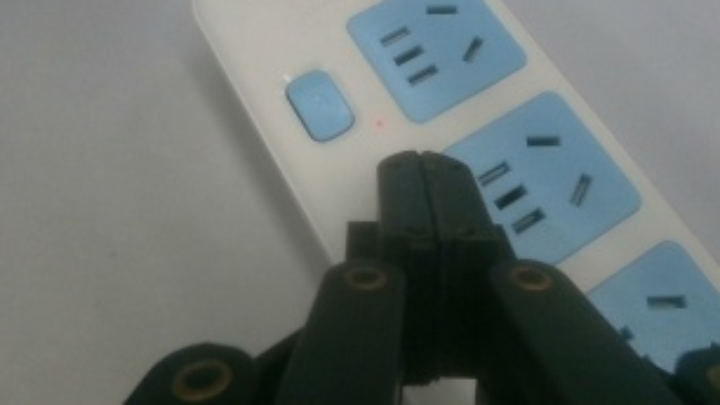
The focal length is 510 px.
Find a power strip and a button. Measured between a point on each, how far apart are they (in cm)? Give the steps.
Power strip: at (380, 57), depth ≈ 12.5 cm
Button: at (316, 97), depth ≈ 12.1 cm
Difference in the image plane ≈ 1.8 cm
Depth difference = 12.5 - 12.1 = 0.4 cm
Distance = √(difference in the image plane² + depth difference²) = √(1.8² + 0.4²) = 1.8 cm
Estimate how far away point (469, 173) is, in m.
0.105
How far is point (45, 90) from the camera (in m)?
0.154
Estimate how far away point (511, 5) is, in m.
0.165
